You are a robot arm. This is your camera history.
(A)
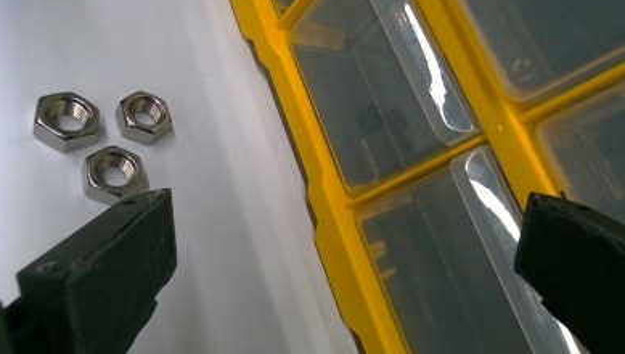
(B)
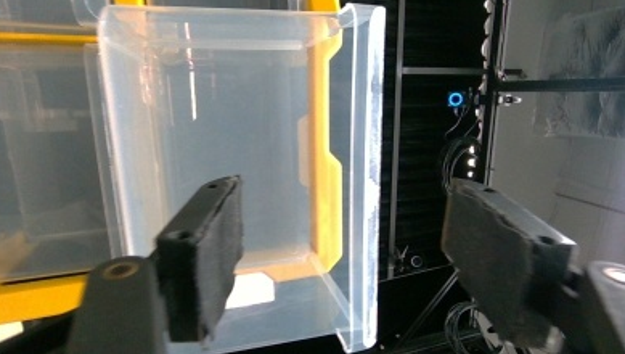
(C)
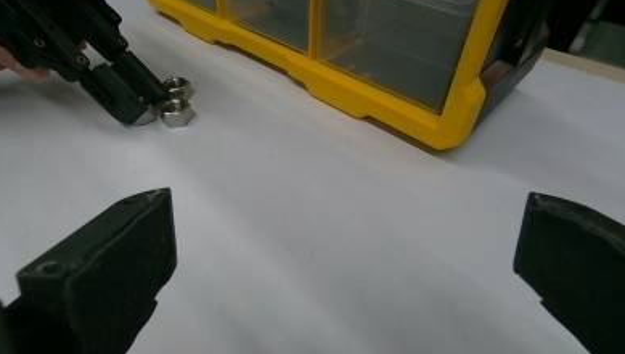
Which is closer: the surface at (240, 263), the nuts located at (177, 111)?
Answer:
The surface at (240, 263).
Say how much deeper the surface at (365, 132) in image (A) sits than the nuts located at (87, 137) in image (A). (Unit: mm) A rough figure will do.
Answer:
Approximately 40 mm.
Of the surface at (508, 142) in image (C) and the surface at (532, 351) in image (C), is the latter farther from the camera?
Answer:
No.
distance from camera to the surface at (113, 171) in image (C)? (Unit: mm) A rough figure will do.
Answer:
Approximately 224 mm.
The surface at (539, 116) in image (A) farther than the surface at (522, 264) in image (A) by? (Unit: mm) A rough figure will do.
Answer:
Approximately 37 mm.
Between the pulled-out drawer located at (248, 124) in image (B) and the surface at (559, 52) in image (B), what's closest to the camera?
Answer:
The pulled-out drawer located at (248, 124) in image (B).
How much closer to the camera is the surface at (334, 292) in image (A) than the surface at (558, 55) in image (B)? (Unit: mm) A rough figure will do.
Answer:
2925 mm.
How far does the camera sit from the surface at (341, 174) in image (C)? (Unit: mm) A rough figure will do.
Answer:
Approximately 226 mm.
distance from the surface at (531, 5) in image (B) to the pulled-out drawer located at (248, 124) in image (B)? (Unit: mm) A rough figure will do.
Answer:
Approximately 3896 mm.
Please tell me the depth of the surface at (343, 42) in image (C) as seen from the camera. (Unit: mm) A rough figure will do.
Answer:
Approximately 256 mm.
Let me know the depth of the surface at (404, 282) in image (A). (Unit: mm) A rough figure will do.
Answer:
Approximately 175 mm.
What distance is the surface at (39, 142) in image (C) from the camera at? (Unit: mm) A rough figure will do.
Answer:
Approximately 243 mm.
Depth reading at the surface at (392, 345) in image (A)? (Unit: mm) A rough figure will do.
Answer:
Approximately 175 mm.
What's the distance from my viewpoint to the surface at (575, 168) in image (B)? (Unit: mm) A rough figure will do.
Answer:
Approximately 2990 mm.
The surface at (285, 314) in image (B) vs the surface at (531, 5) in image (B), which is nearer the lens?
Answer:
The surface at (285, 314) in image (B).
